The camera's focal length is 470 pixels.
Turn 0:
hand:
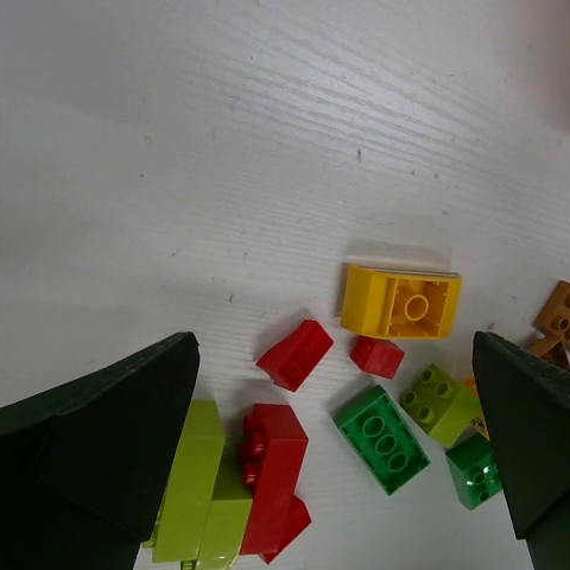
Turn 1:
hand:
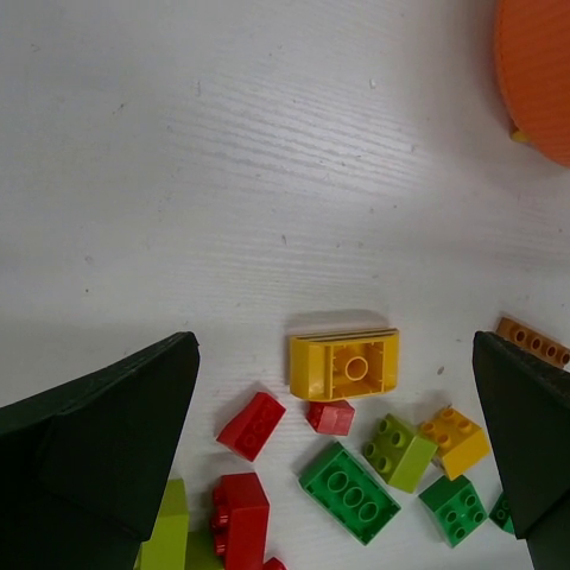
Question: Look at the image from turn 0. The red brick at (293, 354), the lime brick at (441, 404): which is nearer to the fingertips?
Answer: The red brick.

